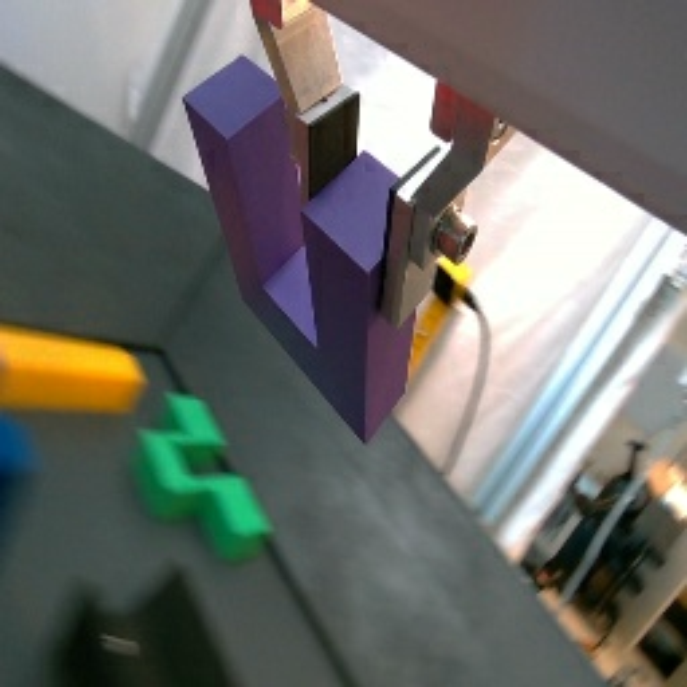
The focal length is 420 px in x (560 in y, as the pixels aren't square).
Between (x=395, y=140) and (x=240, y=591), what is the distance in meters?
0.521

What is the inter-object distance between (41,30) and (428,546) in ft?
3.229

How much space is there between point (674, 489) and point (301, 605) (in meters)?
3.388

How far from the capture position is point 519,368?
577mm

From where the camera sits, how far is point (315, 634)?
0.438 meters

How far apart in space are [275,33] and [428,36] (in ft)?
0.180

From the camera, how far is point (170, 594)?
328 millimetres

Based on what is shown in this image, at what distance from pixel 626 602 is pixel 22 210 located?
3738 mm

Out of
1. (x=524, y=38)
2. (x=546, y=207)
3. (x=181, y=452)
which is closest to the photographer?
(x=524, y=38)

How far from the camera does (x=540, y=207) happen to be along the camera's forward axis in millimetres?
590

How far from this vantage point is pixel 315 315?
6.51 inches

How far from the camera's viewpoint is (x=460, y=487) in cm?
59.4

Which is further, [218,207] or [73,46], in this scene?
[73,46]

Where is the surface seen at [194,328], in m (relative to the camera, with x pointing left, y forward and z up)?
(0.206, 0.615, 0.020)

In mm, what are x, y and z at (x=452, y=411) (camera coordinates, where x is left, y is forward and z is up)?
(-169, 606, -71)

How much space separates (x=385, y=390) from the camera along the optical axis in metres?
0.180

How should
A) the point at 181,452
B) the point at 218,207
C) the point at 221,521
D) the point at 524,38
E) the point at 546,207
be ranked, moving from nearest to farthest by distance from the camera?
the point at 524,38 < the point at 218,207 < the point at 221,521 < the point at 181,452 < the point at 546,207

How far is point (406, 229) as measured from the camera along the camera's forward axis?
11.1 cm

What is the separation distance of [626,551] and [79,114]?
3.637 metres

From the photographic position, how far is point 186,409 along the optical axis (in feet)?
1.627

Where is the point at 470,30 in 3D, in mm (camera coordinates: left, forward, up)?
(-23, 70, 40)

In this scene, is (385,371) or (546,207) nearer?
(385,371)

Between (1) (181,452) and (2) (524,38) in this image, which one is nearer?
(2) (524,38)
